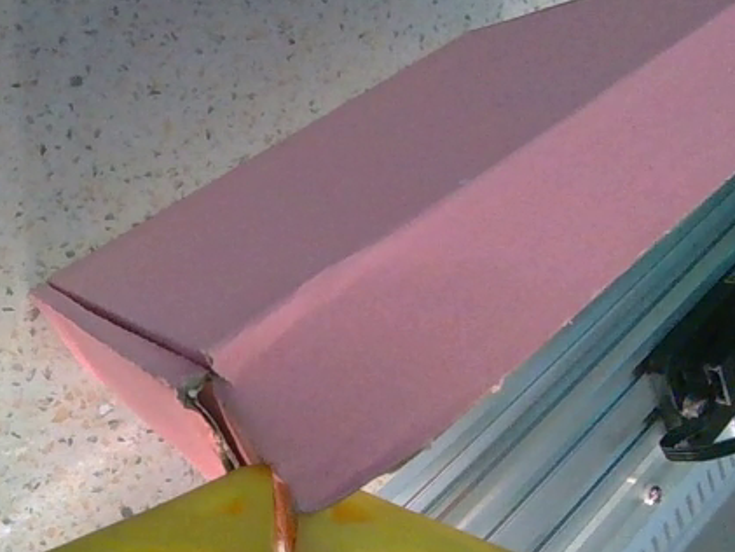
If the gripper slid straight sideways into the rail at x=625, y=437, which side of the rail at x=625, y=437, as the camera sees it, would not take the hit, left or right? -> Right.
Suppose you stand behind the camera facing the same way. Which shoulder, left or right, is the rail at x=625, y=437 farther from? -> Left.
